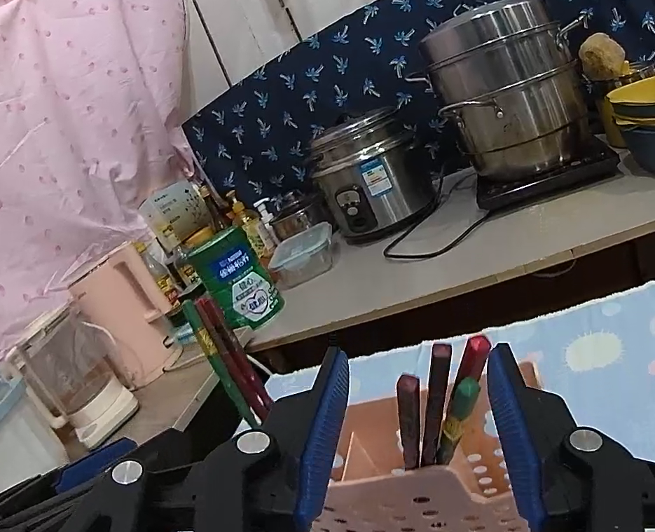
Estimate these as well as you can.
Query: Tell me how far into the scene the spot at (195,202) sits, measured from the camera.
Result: About 1.338m.
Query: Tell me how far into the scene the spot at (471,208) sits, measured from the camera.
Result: About 0.859m.
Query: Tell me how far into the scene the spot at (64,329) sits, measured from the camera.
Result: About 0.767m.
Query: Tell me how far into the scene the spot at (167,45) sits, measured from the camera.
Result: About 1.200m.
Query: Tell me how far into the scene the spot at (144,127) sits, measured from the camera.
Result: About 1.156m.
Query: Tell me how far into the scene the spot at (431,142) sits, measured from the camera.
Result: About 1.118m.
